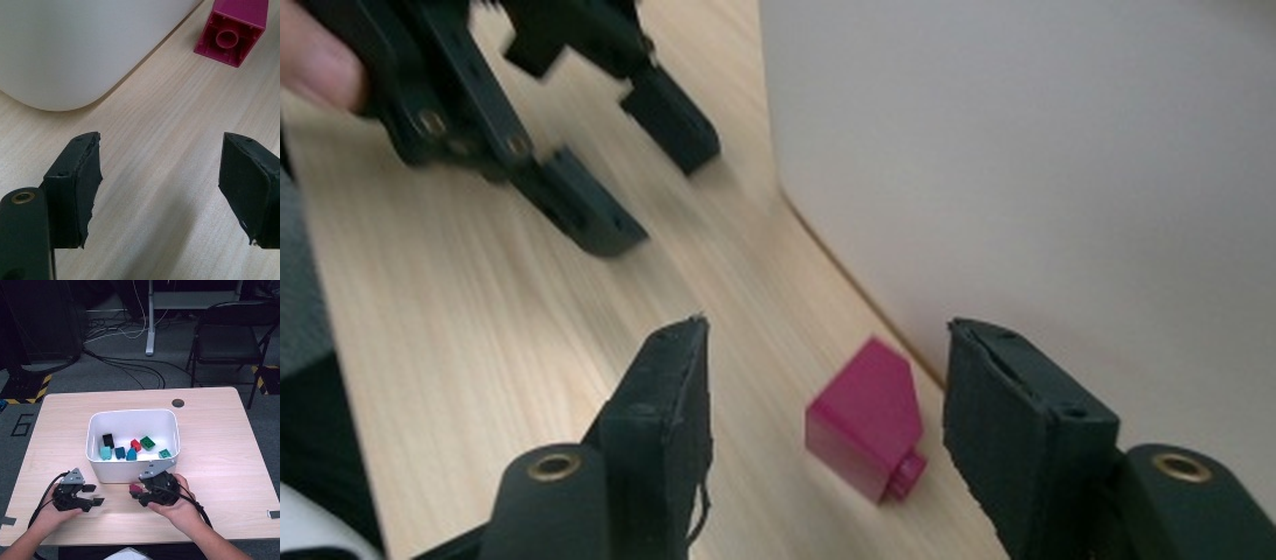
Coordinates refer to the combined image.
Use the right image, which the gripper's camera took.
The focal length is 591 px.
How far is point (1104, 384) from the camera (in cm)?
10.4
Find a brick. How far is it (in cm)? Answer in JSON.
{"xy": [866, 415], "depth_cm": 16.1}
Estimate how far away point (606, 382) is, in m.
0.204
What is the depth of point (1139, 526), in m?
0.061
